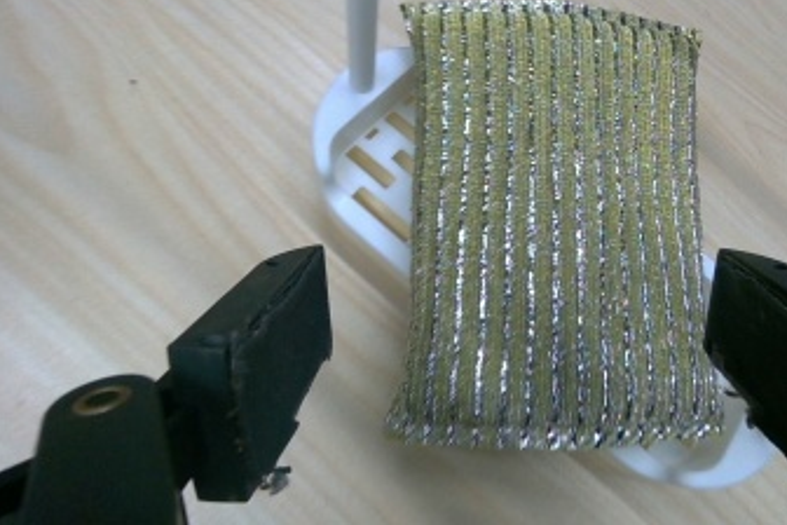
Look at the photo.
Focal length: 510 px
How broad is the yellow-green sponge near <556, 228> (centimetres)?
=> 8.6 centimetres
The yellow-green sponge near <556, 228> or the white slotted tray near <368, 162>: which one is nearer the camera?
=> the yellow-green sponge
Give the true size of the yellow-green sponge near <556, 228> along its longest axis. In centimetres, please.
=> 12.8 centimetres
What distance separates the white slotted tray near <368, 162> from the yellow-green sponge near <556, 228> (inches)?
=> 2.6 inches
